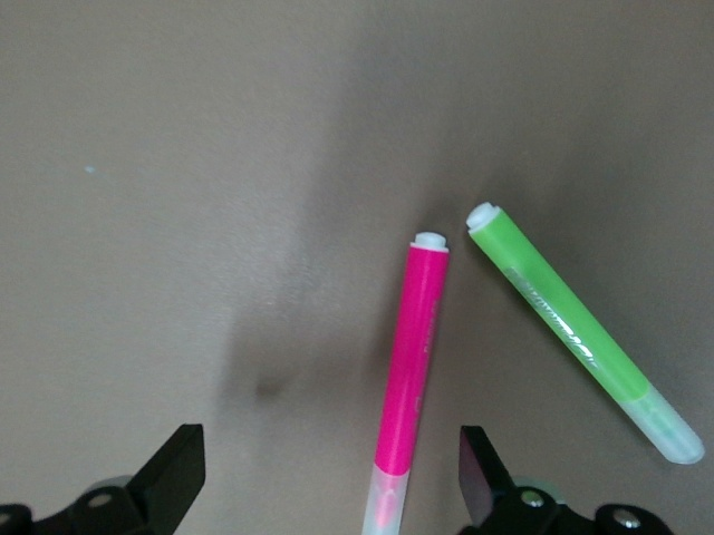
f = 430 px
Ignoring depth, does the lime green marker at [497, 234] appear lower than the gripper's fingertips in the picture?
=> no
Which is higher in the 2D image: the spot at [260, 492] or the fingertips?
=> the fingertips
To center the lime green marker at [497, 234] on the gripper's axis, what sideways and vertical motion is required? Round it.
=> 6 cm to the right and 8 cm up
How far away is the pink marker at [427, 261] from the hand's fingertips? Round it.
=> approx. 8 cm
